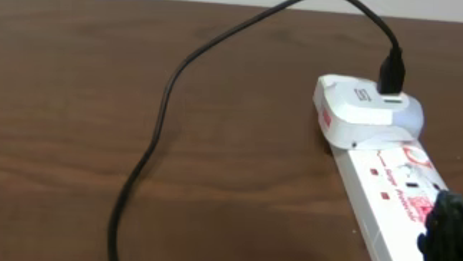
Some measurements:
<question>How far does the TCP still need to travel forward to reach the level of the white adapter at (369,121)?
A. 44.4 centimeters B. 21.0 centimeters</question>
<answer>B</answer>
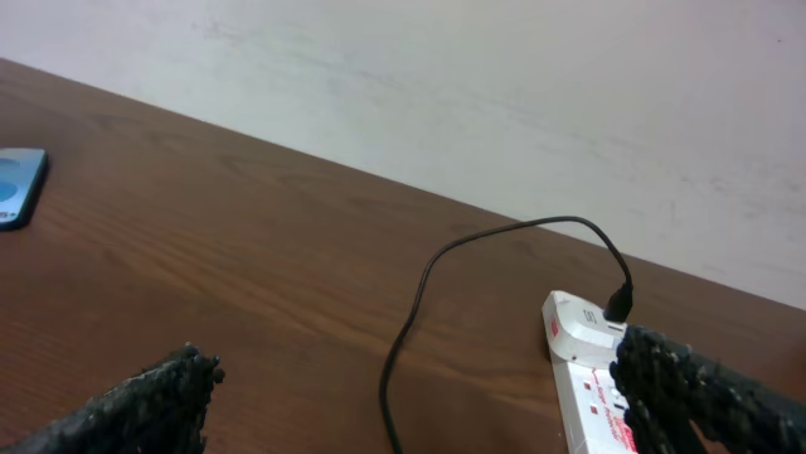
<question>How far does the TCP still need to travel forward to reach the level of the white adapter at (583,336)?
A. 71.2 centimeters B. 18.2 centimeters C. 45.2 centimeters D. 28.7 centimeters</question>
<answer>B</answer>
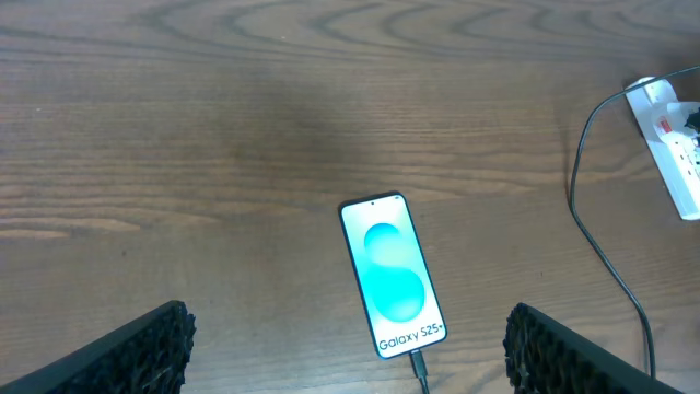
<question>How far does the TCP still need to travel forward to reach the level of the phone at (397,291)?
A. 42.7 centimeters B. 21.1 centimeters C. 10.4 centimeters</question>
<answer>B</answer>
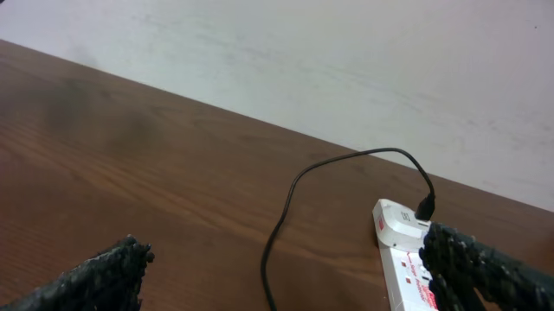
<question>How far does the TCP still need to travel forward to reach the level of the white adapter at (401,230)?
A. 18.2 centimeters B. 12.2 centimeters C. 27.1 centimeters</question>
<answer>A</answer>
